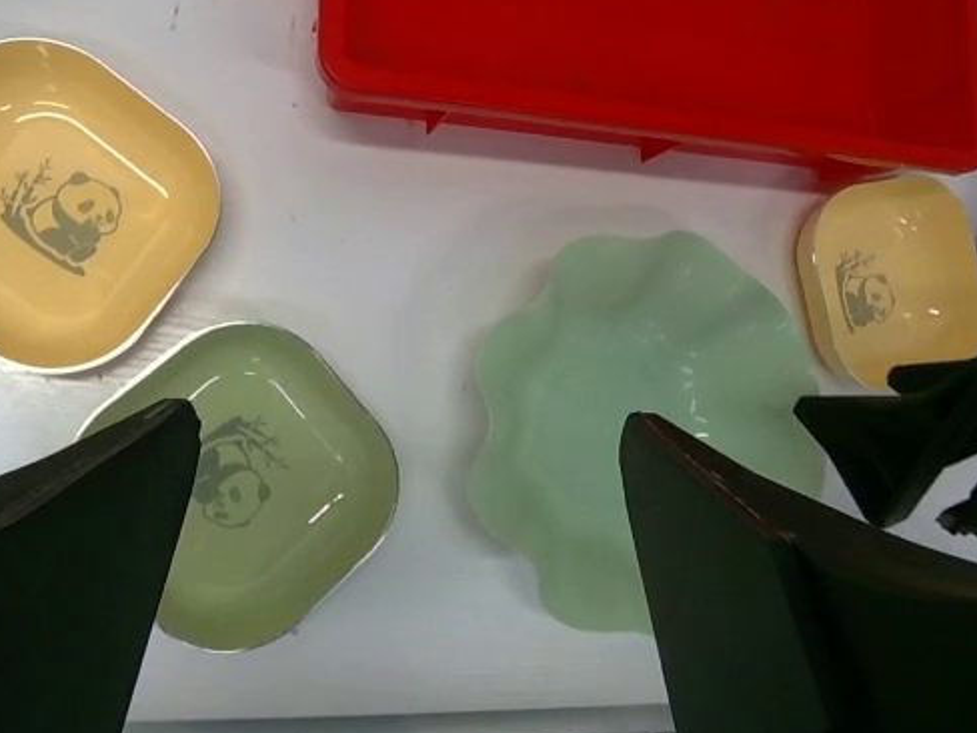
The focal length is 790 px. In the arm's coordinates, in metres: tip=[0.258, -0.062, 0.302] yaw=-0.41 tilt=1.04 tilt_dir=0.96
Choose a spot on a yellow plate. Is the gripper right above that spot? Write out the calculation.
Yellow plate: at (33, 201)
Going straight down, the gripper lands at: (254, 427)
Gap right in the image ~ -0.115 m
Gap up in the image ~ 0.114 m
Image right, in the arm's axes = (cos(yaw), sin(yaw)) = (cos(-0.41), sin(-0.41)) = (0.917, -0.399)
Image up, in the arm's axes = (-sin(yaw), cos(yaw)) = (0.399, 0.917)
Move = gap right * image right + gap up * image up = -0.115 * (0.917, -0.399) + 0.114 * (0.399, 0.917) = (-0.060, 0.150) m
Goal = tip + move = (0.258, -0.062) + (-0.060, 0.150) = (0.198, 0.088) m
Length of the move = sqrt((-0.060)**2 + 0.150**2) = 0.162 m
Lined up (within 0.02 m)? 0.162 >= 0.02, so no
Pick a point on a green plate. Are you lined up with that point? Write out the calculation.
Green plate: at (643, 325)
Going straight down, the gripper lands at: (254, 427)
Gap right in the image ~ 0.240 m
Gap up in the image ~ 0.066 m
Image right, in the arm's axes = (cos(yaw), sin(yaw)) = (cos(-0.41), sin(-0.41)) = (0.917, -0.399)
Image up, in the arm's axes = (-sin(yaw), cos(yaw)) = (0.399, 0.917)
Move = gap right * image right + gap up * image up = 0.240 * (0.917, -0.399) + 0.066 * (0.399, 0.917) = (0.246, -0.035) m
Goal = tip + move = (0.258, -0.062) + (0.246, -0.035) = (0.504, -0.097) m
Length of the move = sqrt(0.246**2 + (-0.035)**2) = 0.248 m
Lined up (within 0.02 m)? 0.248 >= 0.02, so no
